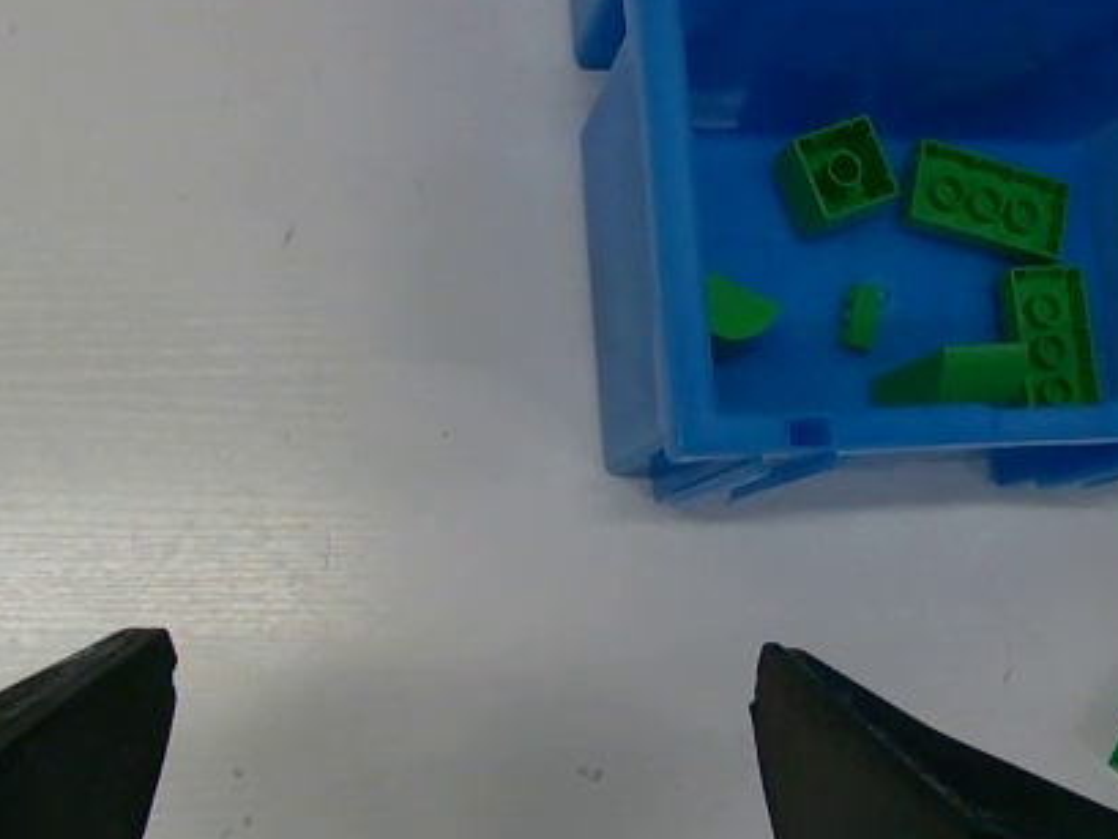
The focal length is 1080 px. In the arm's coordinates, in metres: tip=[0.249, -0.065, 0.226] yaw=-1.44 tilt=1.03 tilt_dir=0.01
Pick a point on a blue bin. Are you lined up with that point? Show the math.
Blue bin: pixel (1056, 25)
Spot straight below the gripper: (364, 681)
Offset right in the image ≈ 0.209 m
Offset up in the image ≈ 0.208 m
Image right, in the arm's axes = (cos(yaw), sin(yaw)) = (cos(-1.44), sin(-1.44)) = (0.130, -0.991)
Image up, in the arm's axes = (-sin(yaw), cos(yaw)) = (0.991, 0.130)
Move = offset right × image right + offset up × image up = 0.209 × (0.130, -0.991) + 0.208 × (0.991, 0.130) = (0.233, -0.180) m
Goal = tip + move = (0.249, -0.065) + (0.233, -0.180) = (0.482, -0.245) m
Length of the move = √(0.233² + (-0.180)²) = 0.294 m
Lined up (within 0.02 m)? 0.294 ≥ 0.02, so no
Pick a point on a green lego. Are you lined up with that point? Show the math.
Green lego: pixel (977, 198)
Spot straight below the gripper: (364, 681)
Offset right in the image ≈ 0.226 m
Offset up in the image ≈ 0.184 m
Image right, in the arm's axes = (cos(yaw), sin(yaw)) = (cos(-1.44), sin(-1.44)) = (0.130, -0.991)
Image up, in the arm's axes = (-sin(yaw), cos(yaw)) = (0.991, 0.130)
Move = offset right × image right + offset up × image up = 0.226 × (0.130, -0.991) + 0.184 × (0.991, 0.130) = (0.212, -0.200) m
Goal = tip + move = (0.249, -0.065) + (0.212, -0.200) = (0.461, -0.265) m
Length of the move = √(0.212² + (-0.200)²) = 0.291 m
Lined up (within 0.02 m)? 0.291 ≥ 0.02, so no
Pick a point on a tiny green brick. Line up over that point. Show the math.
Tiny green brick: pixel (966, 375)
Spot straight below the gripper: (364, 681)
Offset right in the image ≈ 0.193 m
Offset up in the image ≈ 0.102 m
Image right, in the arm's axes = (cos(yaw), sin(yaw)) = (cos(-1.44), sin(-1.44)) = (0.130, -0.991)
Image up, in the arm's axes = (-sin(yaw), cos(yaw)) = (0.991, 0.130)
Move = offset right × image right + offset up × image up = 0.193 × (0.130, -0.991) + 0.102 × (0.991, 0.130) = (0.126, -0.178) m
Goal = tip + move = (0.249, -0.065) + (0.126, -0.178) = (0.375, -0.243) m
Length of the move = √(0.126² + (-0.178)²) = 0.218 m
Lined up already (within 0.02 m)? 0.218 ≥ 0.02, so no
